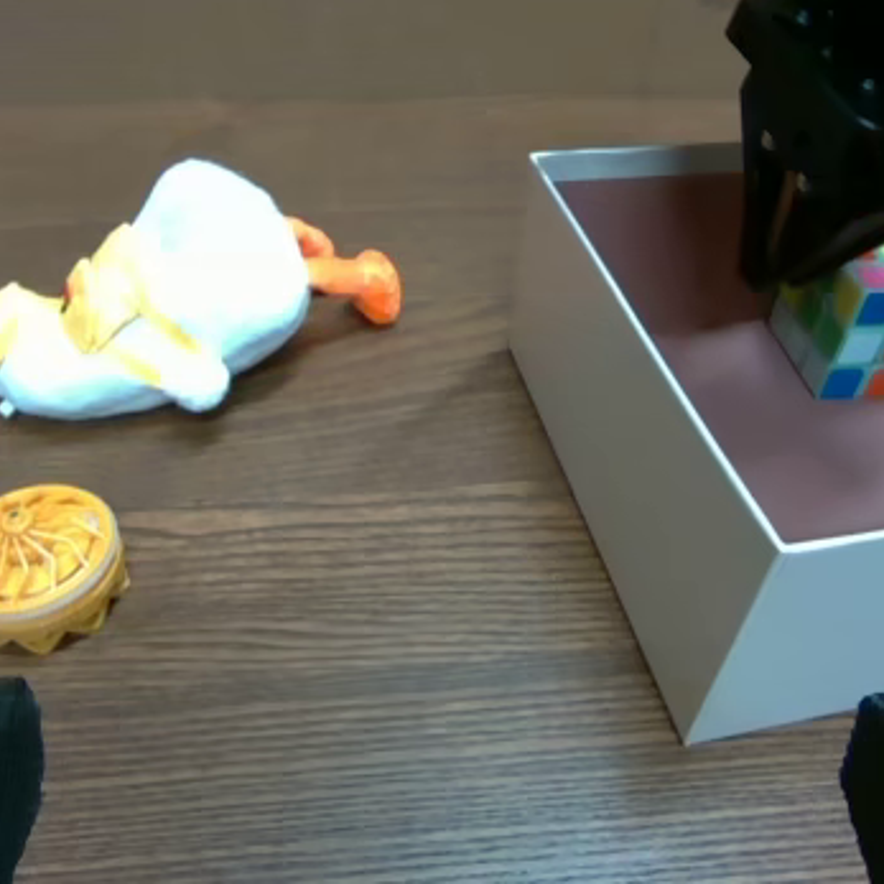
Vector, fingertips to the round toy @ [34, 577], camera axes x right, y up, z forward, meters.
-0.122, -0.010, 0.149
